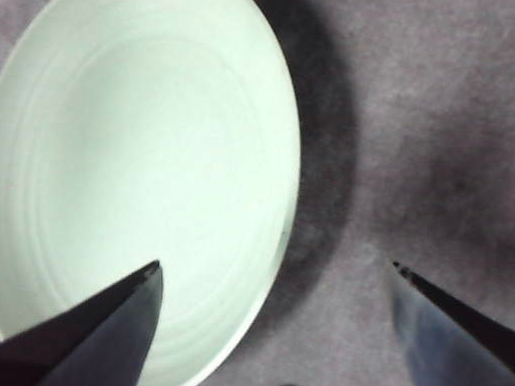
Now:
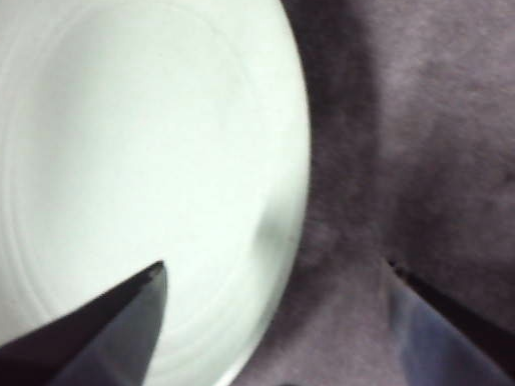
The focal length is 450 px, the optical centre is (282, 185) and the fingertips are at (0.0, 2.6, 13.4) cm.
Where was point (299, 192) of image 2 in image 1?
[290, 196]
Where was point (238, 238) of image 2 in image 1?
[239, 237]
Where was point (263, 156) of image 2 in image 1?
[261, 168]
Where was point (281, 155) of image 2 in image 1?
[276, 167]
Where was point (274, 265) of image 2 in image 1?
[269, 257]
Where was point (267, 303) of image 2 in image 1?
[261, 290]
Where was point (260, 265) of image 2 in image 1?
[257, 258]
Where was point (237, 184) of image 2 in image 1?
[239, 191]
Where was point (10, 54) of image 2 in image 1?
[44, 79]
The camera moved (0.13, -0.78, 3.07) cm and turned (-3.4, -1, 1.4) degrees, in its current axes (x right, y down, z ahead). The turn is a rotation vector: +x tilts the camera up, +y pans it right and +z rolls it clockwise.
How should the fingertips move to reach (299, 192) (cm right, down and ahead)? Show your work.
Same point in image 1: (290, 196)
Lens distortion: small
Without the rotation = (290, 196) rotated by (3.4, 1, -1.4) degrees = (298, 169)
Disparity in y = 169 - 192 = -23 px
Pixels from centre = 169 - 185 = -16 px
Depth = (focal length * move down - pixels from centre * move ahead) / disparity = (450 * (-0.78) - (-16) * 3.07) / (-23) = (-351 - (-49.12)) / (-23) = -301.88 / (-23) = 13.1 cm
Right of the camera = (x - centre x) * depth / focal length = (299 - 282) * 13.1 / 450 = 0.5 cm
Down from the camera = (y - centre y) * depth / focal length = (192 - 185) * 13.1 / 450 = 0.2 cm
From the fingertips = (right, down, depth) - fingertips = (0.5, 0.2, 13.1) - (0.0, 2.6, 13.4) = (0.5, -2.4, -0.3) cm
Between the fingers? no
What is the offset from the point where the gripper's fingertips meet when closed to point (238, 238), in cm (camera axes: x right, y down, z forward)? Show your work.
Same point in image 1: (239, 237)
Lens distortion: small
Without the rotation = (239, 237) rotated by (3.4, 1, -1.4) degrees = (248, 211)
Disparity in y = 211 - 238 = -27 px
Pixels from centre = 211 - 185 = 26 px
Depth = (focal length * move down - pixels from centre * move ahead) / disparity = (450 * (-0.78) - 26 * 3.07) / (-27) = (-351 - 79.82) / (-27) = -430.82 / (-27) = 16.0 cm
Right of the camera = (x - centre x) * depth / focal length = (238 - 282) * 16.0 / 450 = -1.6 cm
Down from the camera = (y - centre y) * depth / focal length = (238 - 185) * 16.0 / 450 = 1.9 cm
From the fingertips = (right, down, depth) - fingertips = (-1.6, 1.9, 16.0) - (0.0, 2.6, 13.4) = (-1.6, -0.7, 2.6) cm
Between the fingers? no
